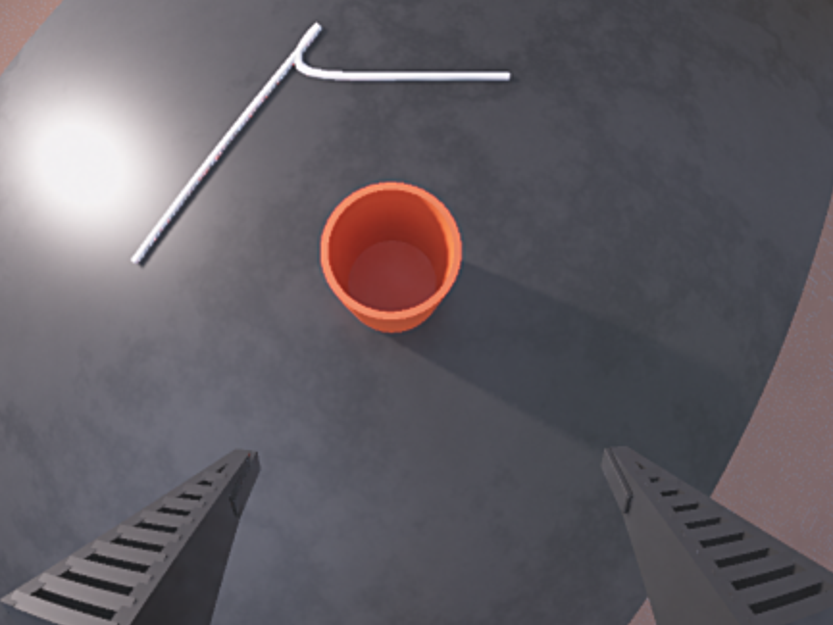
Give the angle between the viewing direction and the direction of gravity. 7°
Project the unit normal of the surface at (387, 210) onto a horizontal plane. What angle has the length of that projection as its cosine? 1°
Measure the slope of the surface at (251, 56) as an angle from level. 0°
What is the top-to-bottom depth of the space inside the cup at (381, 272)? 12 cm
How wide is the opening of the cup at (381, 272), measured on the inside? 8 cm
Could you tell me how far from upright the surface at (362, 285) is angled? 90°
